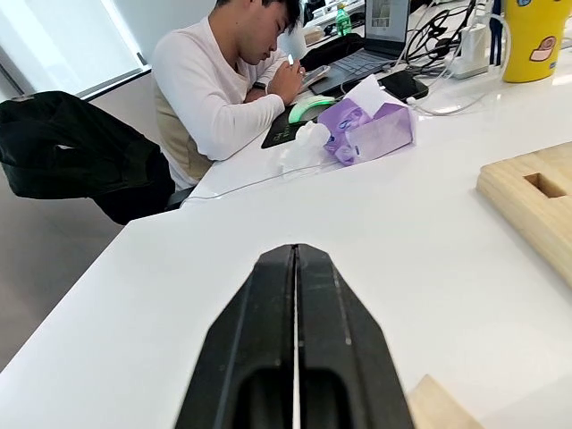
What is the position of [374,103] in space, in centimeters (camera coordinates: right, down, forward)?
(11.8, -18.5, 38.5)

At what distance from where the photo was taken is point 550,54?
39.1cm

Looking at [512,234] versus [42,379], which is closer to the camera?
[512,234]

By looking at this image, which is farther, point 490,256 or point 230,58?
point 230,58

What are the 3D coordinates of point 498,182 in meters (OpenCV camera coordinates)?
(0.184, -0.045, 0.241)

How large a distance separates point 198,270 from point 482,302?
0.967 feet

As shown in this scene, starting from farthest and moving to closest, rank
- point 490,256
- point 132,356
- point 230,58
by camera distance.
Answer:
point 230,58 → point 132,356 → point 490,256

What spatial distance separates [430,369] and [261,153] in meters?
0.520

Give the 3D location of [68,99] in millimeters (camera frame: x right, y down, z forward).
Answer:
(-836, -502, 1009)

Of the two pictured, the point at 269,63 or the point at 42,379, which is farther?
the point at 269,63

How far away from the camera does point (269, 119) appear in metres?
0.697

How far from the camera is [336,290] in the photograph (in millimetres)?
68

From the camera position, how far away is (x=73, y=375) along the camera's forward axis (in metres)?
0.278

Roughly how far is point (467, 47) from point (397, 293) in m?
0.520

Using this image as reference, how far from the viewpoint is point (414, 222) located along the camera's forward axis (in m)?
0.278

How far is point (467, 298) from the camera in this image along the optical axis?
0.656 ft

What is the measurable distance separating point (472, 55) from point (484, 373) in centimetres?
55.9

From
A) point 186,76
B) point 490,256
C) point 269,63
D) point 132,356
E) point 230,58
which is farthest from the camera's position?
point 269,63

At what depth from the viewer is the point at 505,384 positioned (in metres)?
0.154

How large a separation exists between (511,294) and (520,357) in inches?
1.85

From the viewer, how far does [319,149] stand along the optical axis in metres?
0.447

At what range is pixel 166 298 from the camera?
1.051 ft

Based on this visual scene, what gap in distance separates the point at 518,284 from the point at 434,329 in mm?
70
